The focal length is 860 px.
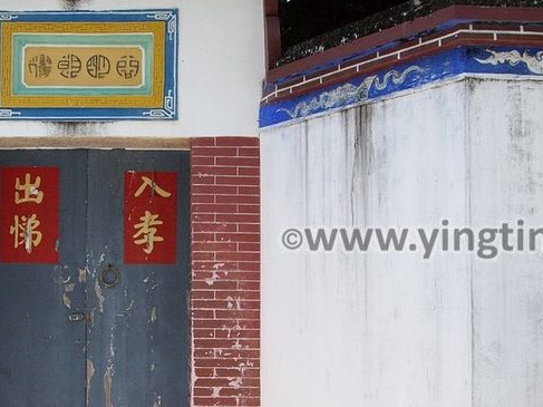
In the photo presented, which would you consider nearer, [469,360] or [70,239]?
[469,360]

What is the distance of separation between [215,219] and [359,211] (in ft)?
3.11

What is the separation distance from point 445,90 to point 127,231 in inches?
87.4

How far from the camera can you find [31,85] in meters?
5.15

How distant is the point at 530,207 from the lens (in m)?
4.16

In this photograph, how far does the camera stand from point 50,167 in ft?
17.8

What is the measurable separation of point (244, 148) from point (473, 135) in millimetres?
1534

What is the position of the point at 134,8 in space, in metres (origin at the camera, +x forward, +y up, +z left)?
(5.30, 1.21, 0.85)

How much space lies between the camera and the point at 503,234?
4.12m

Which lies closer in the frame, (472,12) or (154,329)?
(472,12)

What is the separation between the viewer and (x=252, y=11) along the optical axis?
17.5 feet

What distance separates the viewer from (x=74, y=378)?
531 cm

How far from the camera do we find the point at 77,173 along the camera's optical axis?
5448mm

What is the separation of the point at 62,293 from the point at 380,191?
2153mm

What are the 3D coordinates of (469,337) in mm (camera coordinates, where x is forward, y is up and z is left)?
(4044, -619, -908)

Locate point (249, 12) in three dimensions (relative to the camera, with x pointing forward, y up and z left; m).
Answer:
(5.33, 1.17, 0.14)

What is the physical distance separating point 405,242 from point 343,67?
103 cm

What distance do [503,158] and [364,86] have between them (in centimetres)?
87

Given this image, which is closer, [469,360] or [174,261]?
[469,360]

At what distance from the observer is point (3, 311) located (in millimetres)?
5333

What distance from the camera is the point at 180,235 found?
5449mm
